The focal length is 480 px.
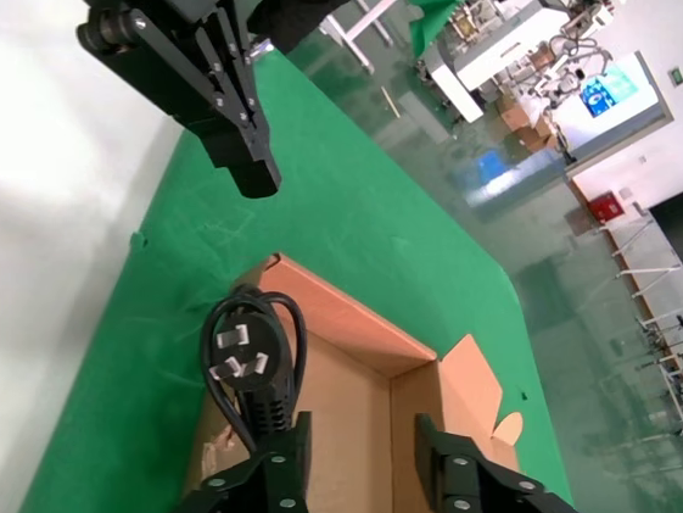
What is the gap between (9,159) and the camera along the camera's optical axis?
28.7 centimetres

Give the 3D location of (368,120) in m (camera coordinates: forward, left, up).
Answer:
(2.906, -0.163, 0.831)

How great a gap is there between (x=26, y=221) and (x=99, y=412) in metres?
0.12

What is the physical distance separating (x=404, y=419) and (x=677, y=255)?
655.0 centimetres

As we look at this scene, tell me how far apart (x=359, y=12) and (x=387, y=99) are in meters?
1.02

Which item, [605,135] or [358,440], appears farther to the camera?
[605,135]

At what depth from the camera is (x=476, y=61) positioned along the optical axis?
3955 mm

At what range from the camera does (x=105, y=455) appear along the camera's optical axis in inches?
9.04

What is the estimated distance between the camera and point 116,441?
236mm

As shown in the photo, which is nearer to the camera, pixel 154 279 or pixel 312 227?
pixel 154 279

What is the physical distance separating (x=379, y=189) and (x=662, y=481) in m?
3.81

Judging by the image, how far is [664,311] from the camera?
5.44m

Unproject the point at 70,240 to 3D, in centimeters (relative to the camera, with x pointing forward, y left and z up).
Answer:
(28.8, 16.3, 1.0)

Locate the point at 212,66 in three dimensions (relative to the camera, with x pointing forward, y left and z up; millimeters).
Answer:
(215, 58, 85)

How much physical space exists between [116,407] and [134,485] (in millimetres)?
39

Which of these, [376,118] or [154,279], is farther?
[376,118]

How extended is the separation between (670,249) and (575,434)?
4.25 metres

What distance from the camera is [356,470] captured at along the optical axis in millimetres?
344

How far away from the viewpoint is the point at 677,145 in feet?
20.07

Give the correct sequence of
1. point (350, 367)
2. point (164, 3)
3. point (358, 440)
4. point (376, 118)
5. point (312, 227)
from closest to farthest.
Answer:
point (164, 3) < point (358, 440) < point (350, 367) < point (312, 227) < point (376, 118)

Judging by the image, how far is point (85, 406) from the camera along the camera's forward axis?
235mm

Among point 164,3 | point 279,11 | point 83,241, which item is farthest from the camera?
point 279,11

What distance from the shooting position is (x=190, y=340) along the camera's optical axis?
29.5 cm
